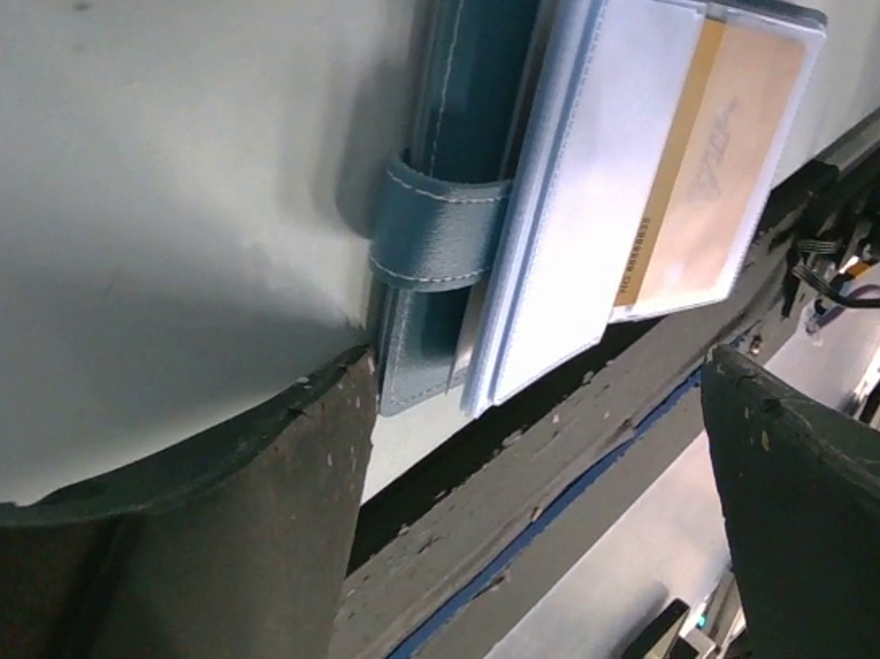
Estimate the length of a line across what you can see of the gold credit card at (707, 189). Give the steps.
True size: about 8.8 cm
Opposite edges: (669, 309), (759, 29)
Size in the image = sqrt((759 - 669)^2 + (309 - 29)^2) = 294 px
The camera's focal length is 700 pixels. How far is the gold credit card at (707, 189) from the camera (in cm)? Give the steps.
Distance = focal length * true size / size in the image = 700 * 8.8 / 294 = 21.0 cm
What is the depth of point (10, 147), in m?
0.085
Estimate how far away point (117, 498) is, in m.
0.070
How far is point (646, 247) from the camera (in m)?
0.199
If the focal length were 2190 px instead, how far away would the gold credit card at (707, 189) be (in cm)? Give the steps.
Distance = focal length * true size / size in the image = 2190 * 8.8 / 294 = 65.6 cm
